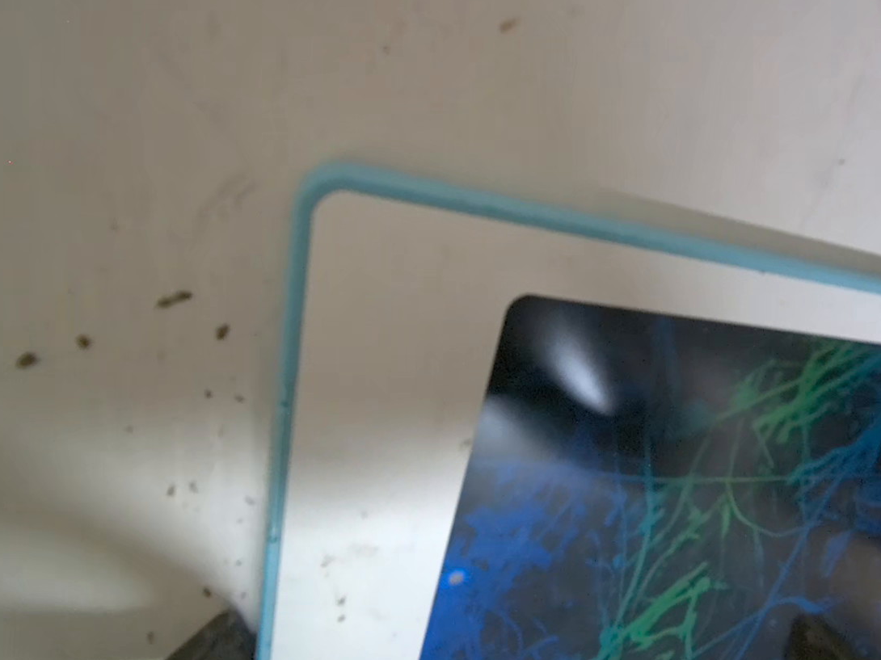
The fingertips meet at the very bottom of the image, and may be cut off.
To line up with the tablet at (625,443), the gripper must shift right.
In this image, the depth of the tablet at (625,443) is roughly 4.1 inches.
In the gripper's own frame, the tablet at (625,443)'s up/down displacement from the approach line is 1.0 inches up.
